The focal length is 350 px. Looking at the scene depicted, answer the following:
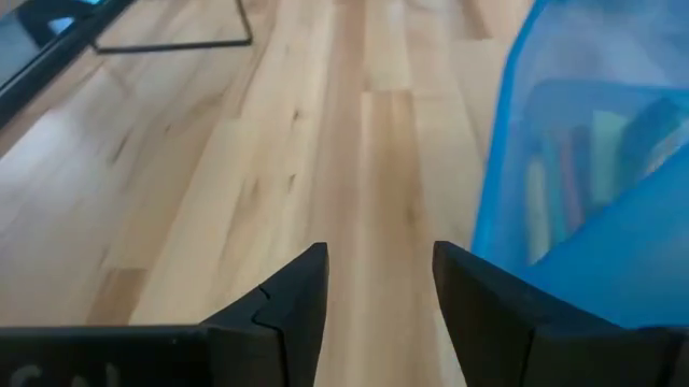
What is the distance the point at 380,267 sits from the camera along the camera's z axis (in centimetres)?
20.6

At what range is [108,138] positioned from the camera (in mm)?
313

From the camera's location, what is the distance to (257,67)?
14.31 inches

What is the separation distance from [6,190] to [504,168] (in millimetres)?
389

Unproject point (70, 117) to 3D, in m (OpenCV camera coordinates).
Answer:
(-0.274, -0.078, 0.341)

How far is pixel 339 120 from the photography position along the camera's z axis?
294 mm

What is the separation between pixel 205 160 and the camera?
28.1cm

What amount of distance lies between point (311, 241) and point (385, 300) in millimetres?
60

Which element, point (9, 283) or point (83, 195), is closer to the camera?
point (9, 283)

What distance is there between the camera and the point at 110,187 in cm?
27.2

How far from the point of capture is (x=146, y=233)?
0.786 feet

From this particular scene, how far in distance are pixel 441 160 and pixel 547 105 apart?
102 mm

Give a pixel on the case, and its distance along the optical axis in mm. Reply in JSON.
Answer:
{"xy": [582, 194], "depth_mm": 218}

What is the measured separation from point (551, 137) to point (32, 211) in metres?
0.394

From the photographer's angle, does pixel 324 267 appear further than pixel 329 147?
No

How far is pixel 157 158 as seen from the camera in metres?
0.288

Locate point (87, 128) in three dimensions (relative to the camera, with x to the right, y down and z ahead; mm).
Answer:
(-246, -65, 326)

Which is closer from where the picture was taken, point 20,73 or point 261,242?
point 261,242
